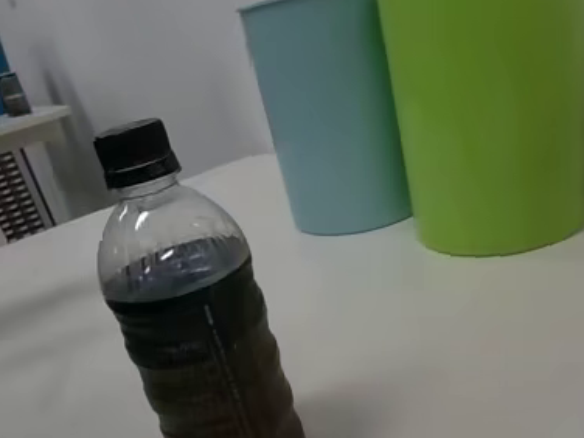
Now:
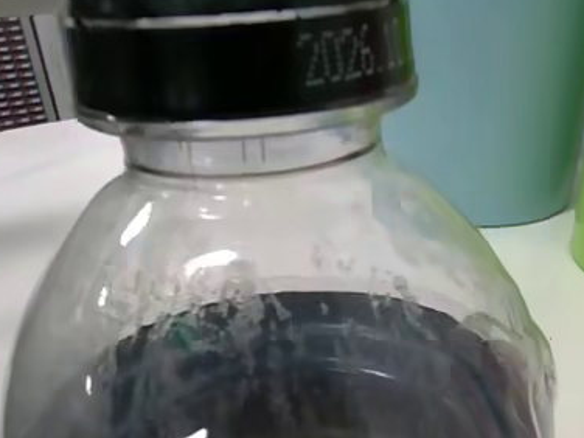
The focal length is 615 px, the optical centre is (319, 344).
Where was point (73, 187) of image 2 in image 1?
[84, 263]
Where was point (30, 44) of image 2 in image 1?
[22, 168]
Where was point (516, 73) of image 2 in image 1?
[351, 133]
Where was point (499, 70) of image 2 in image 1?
[340, 134]
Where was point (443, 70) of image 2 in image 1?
[307, 140]
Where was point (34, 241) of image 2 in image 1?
[65, 299]
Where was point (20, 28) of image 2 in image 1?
[13, 156]
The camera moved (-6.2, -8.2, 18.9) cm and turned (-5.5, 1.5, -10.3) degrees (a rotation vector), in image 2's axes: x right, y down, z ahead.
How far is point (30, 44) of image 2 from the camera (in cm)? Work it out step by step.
In image 1: (22, 168)
Lens distortion: too large to triangulate
Depth ≈ 252.8 cm
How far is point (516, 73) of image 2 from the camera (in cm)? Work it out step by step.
In image 1: (351, 133)
Lens distortion: small
Without the rotation = (351, 133) rotated by (5.5, -1.5, 10.3) degrees = (380, 73)
Shift in x = 380 − 516 = -136 px
Pixels from centre = 380 − 319 = 61 px
Depth = (focal length × move right − pixels from centre × move ahead) ÷ shift = (615 × (-6.2) − 61 × 18.9) ÷ (-136) = (-3813 − 1152.9) ÷ (-136) = -4965.9 ÷ (-136) = 36.5 cm
